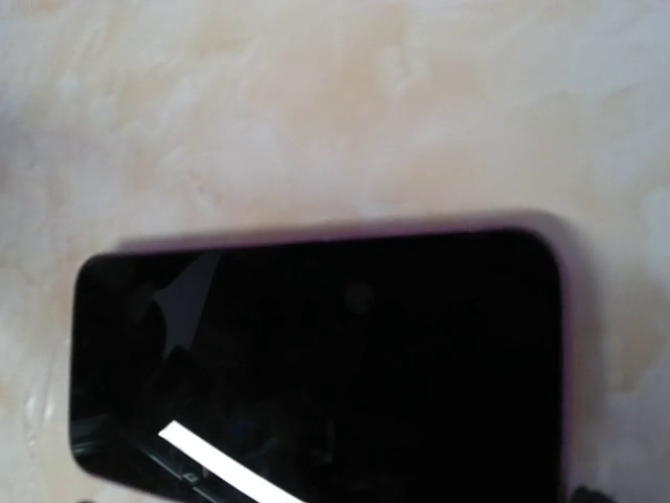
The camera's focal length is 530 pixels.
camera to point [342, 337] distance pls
12.1 cm
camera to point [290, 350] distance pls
12.7 cm
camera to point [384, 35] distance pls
13.5 cm
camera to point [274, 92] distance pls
15.1 cm
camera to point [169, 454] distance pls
14.2 cm
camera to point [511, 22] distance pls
11.8 cm
